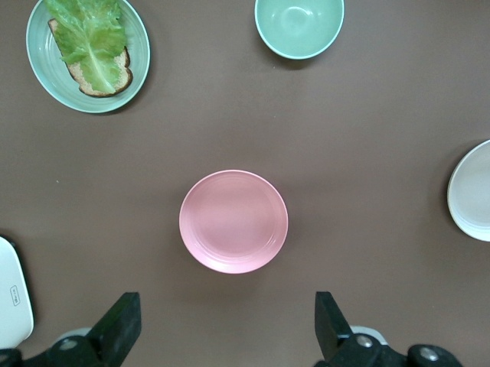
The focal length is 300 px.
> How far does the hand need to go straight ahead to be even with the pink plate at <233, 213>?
39.3 centimeters
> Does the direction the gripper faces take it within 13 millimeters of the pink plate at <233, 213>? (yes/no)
no
